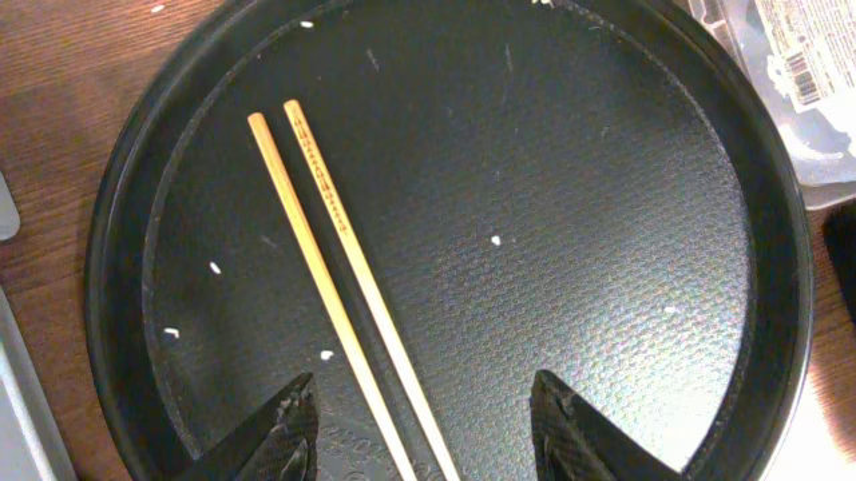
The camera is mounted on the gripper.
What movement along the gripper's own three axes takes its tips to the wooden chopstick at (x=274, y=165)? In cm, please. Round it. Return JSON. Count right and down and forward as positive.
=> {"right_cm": -8, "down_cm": -1, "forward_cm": 15}
